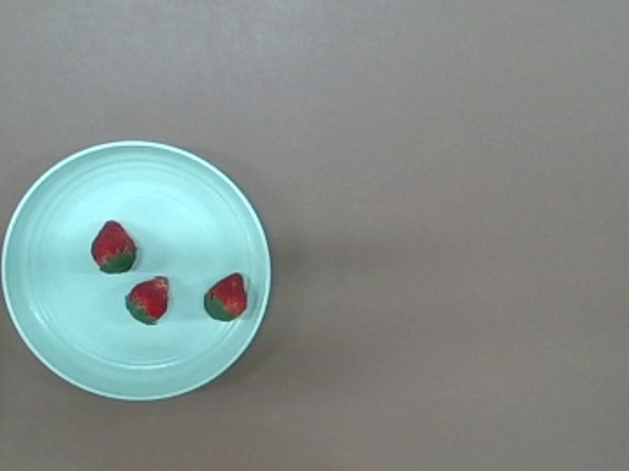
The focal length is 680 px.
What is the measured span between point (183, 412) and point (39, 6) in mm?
329

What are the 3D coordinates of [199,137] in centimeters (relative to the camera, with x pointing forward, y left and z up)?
(51.0, 8.7, 7.3)

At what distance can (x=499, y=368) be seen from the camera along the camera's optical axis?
578mm

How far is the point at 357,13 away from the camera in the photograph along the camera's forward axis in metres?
0.509

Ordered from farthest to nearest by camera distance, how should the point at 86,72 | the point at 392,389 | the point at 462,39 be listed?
the point at 392,389
the point at 462,39
the point at 86,72

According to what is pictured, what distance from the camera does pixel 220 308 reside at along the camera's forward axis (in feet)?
1.645

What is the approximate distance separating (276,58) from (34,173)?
0.200 metres

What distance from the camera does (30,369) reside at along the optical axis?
1.717 ft

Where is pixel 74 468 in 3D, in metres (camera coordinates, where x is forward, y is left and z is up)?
(0.543, 0.198, -0.192)

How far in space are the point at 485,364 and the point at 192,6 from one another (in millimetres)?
368

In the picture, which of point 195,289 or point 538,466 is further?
point 538,466

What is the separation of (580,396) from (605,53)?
11.14 inches

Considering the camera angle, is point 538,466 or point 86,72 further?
point 538,466

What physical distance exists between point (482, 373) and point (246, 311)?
20.8 centimetres

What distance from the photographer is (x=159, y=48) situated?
49.4 centimetres

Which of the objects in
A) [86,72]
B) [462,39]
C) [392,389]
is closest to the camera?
[86,72]

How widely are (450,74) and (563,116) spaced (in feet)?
0.318

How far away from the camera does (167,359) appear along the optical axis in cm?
53.1

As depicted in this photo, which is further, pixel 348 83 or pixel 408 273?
pixel 408 273

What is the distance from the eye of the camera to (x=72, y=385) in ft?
1.740

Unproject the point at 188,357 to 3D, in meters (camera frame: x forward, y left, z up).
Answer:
(0.529, 0.099, -0.096)

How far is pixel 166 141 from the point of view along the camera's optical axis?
507 millimetres

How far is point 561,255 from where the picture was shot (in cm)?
56.7
